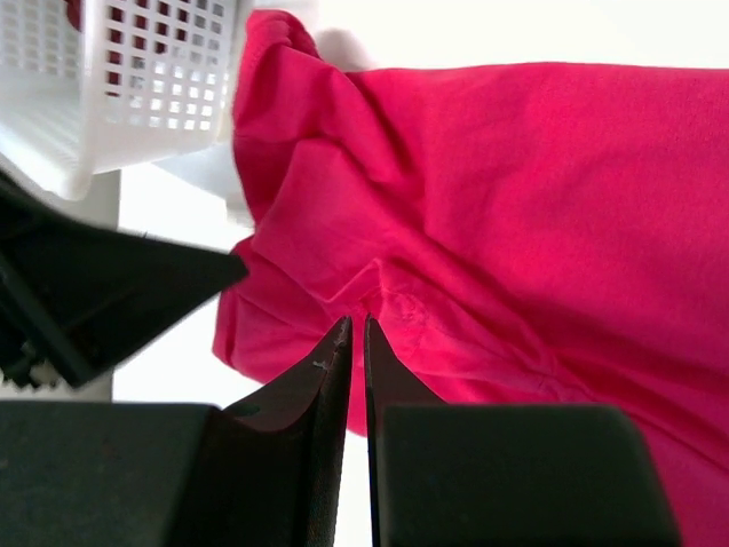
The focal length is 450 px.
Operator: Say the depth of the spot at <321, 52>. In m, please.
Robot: 0.259
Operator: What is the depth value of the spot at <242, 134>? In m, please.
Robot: 0.247
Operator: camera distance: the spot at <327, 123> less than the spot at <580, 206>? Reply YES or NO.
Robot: NO
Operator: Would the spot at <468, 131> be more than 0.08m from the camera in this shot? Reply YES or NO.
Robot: YES
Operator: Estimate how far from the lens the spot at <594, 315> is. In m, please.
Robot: 0.173
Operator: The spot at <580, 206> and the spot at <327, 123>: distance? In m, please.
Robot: 0.141
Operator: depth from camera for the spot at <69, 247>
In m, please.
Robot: 0.179
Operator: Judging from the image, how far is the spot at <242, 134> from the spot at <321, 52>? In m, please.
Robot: 0.069
